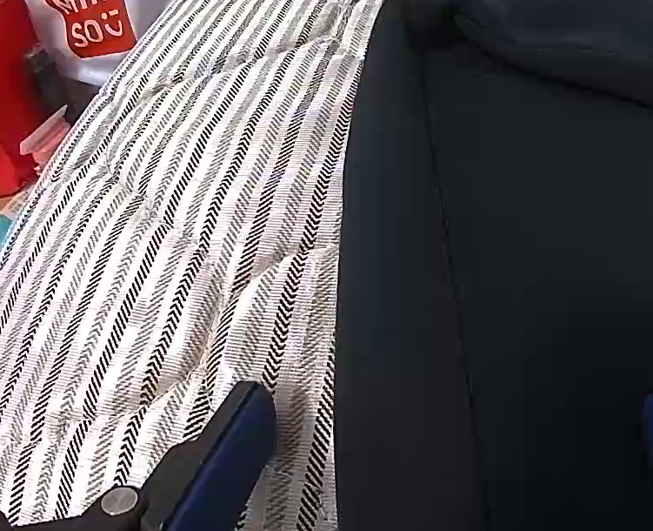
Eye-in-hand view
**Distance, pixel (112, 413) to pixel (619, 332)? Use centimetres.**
13 centimetres

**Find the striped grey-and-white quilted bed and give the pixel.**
(189, 201)

